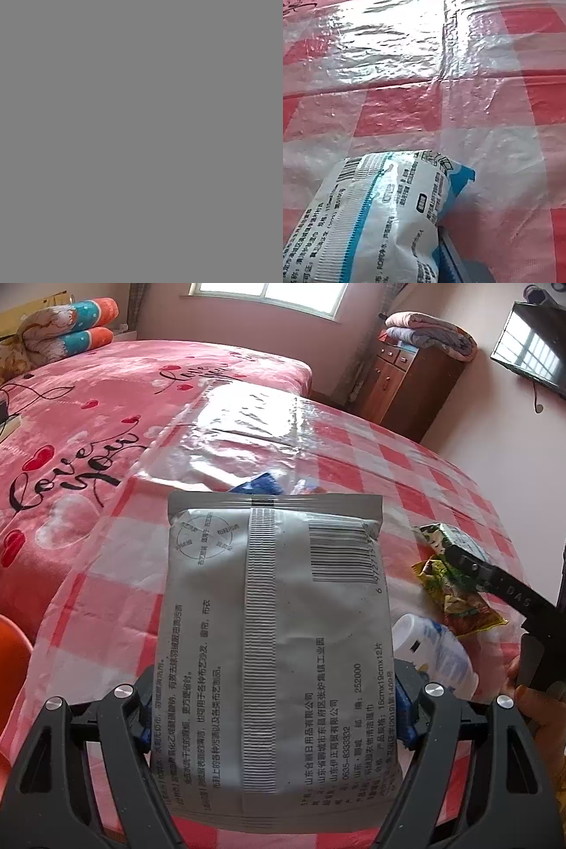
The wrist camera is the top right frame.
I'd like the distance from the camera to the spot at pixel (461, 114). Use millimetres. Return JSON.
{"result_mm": 192}
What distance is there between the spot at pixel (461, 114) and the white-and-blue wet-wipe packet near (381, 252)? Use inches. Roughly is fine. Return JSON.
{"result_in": 5}
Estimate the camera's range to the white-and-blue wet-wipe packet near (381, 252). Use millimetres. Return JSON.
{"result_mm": 87}
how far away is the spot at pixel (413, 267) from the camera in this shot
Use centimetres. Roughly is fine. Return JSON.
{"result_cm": 9}
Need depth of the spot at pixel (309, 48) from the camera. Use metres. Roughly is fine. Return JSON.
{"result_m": 0.30}
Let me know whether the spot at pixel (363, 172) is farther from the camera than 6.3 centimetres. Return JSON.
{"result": true}
